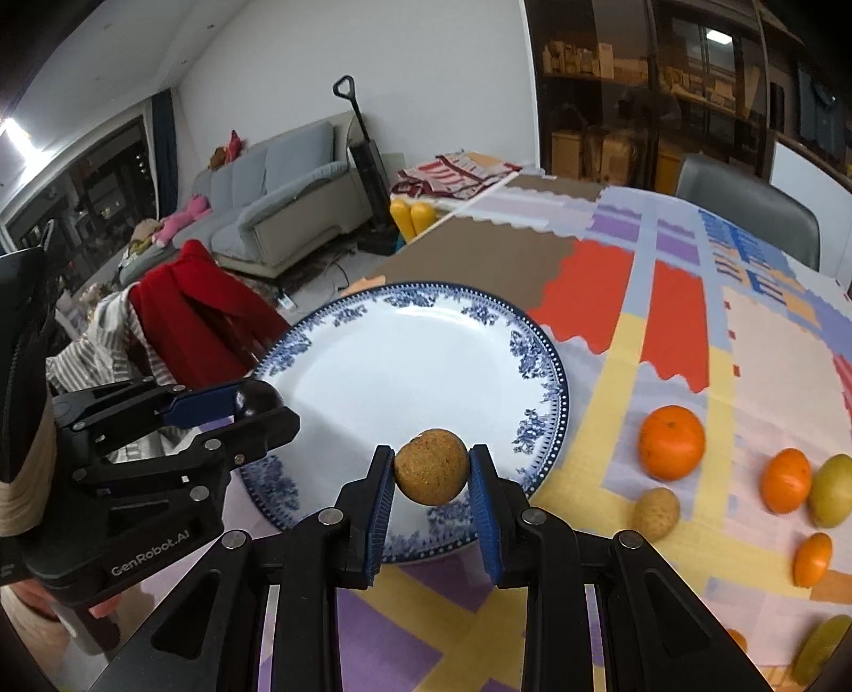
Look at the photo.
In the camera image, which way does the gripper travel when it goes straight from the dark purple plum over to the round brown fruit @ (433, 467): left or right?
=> right
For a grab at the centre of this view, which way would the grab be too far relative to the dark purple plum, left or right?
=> right
